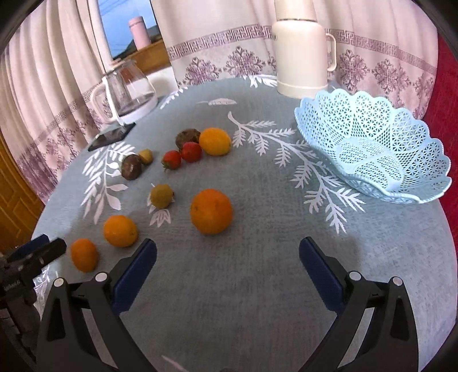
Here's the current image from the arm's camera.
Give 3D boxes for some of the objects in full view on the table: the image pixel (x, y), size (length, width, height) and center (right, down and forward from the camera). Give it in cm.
- orange fruit: [211, 211]; [3.6, 3.1, 3.0]; [-1.4, 2.6, 15.4] cm

